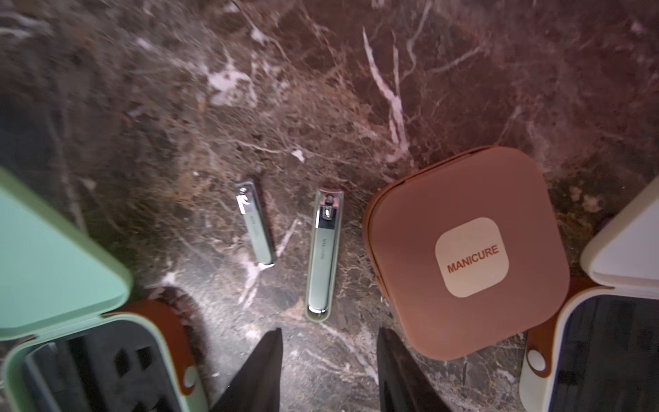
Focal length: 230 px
Does reaching the closed brown case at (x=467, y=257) mean moving the hand left or right? Use a full sentence.
Answer: In the photo, the closed brown case is found to the right of the gripper.
Tell me how far the end effector's fingertips are from the large green nail clipper. Give it in metres. Use a full sentence.
Answer: The large green nail clipper sits 0.062 metres from the gripper's fingertips.
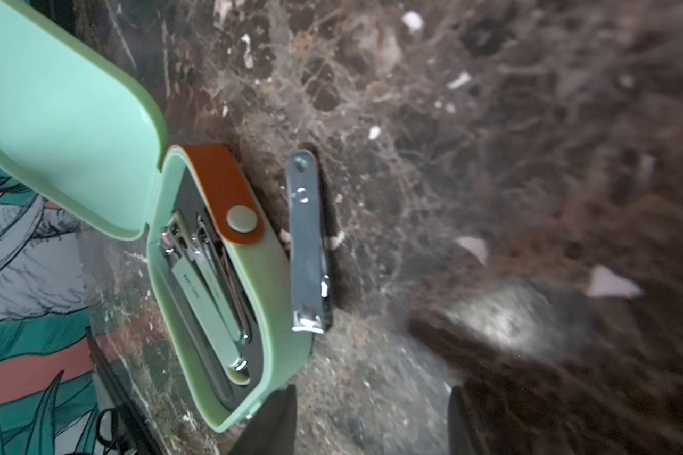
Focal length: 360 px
Does reaching the loose clipper mean moving the hand left or right? Use a full sentence.
Answer: In the photo, the loose clipper is found to the left of the gripper.
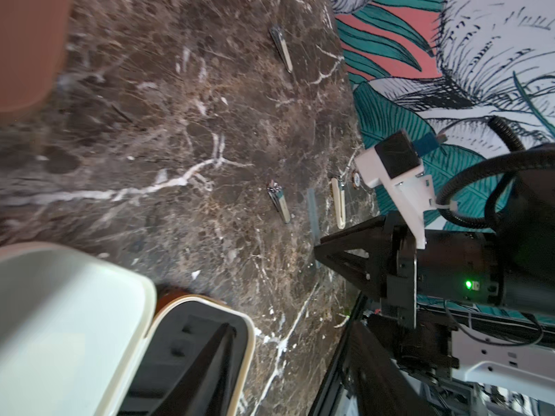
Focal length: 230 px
Does reaching the clipper at (x=280, y=205) mean moving the hand left or right? Use a full sentence.
Answer: In the photo, the clipper at (x=280, y=205) is found to the left of the gripper.
